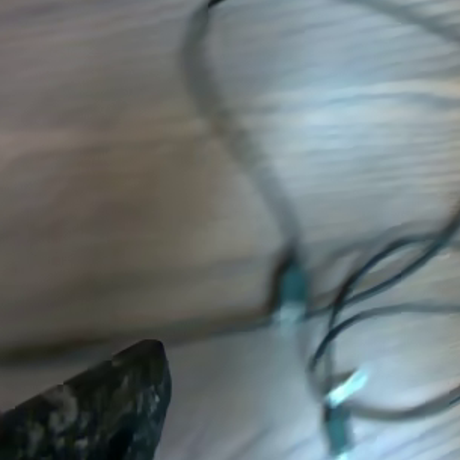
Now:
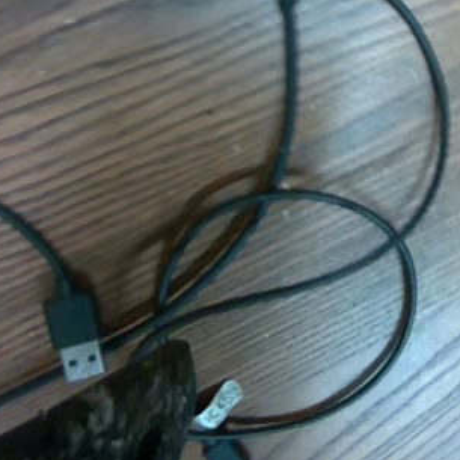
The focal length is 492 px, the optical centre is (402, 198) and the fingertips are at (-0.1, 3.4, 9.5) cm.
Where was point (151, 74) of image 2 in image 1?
[403, 140]
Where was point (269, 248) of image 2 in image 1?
[427, 279]
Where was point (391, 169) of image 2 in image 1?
out of view
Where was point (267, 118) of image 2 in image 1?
[459, 191]
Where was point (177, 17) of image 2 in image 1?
[432, 111]
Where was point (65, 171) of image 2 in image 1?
[327, 184]
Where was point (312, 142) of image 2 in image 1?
out of view
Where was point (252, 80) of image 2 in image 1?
[459, 164]
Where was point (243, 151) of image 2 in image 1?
[436, 207]
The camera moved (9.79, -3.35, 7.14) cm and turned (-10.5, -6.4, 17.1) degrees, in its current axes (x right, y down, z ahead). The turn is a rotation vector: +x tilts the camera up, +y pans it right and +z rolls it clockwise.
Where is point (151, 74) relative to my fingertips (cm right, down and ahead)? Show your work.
Same point in image 1: (403, 140)
Lens distortion: small
Corrected for the turn = (403, 140) rotated by (10.5, 6.4, -17.1) degrees = (427, 40)
Disparity in x = 427 - 151 = 276 px
Pixels from centre = 427 - 402 = 25 px
Depth = (focal length * move right - pixels from centre * move ahead) / disparity = (492 * 9.79 - 25 * 7.14) / 276 = (4816.68 - 178.5) / 276 = 4638.18 / 276 = 16.8 cm
Right of the camera = (x - centre x) * depth / focal length = (151 - 402) * 16.8 / 492 = -8.6 cm
Down from the camera = (y - centre y) * depth / focal length = (74 - 198) * 16.8 / 492 = -4.2 cm
From the fingertips = (right, down, depth) - fingertips = (-8.6, -4.2, 16.8) - (-0.1, 3.4, 9.5) = (-8.5, -7.6, 7.3) cm
If I closed now, would that point be between the fingertips? no
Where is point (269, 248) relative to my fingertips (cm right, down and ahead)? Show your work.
Same point in image 1: (427, 279)
Lens distortion: small
Corrected for the turn = (427, 279) rotated by (10.5, 6.4, -17.1) degrees = (491, 171)
Disparity in x = 491 - 269 = 222 px
Pixels from centre = 491 - 402 = 89 px
Depth = (focal length * move right - pixels from centre * move ahead) / disparity = (492 * 9.79 - 89 * 7.14) / 222 = (4816.68 - 635.46) / 222 = 4181.22 / 222 = 18.8 cm
Right of the camera = (x - centre x) * depth / focal length = (269 - 402) * 18.8 / 492 = -5.1 cm
Down from the camera = (y - centre y) * depth / focal length = (248 - 198) * 18.8 / 492 = 1.9 cm
From the fingertips = (right, down, depth) - fingertips = (-5.1, 1.9, 18.8) - (-0.1, 3.4, 9.5) = (-5.0, -1.5, 9.3) cm
If I closed now, would that point be between the fingertips? no
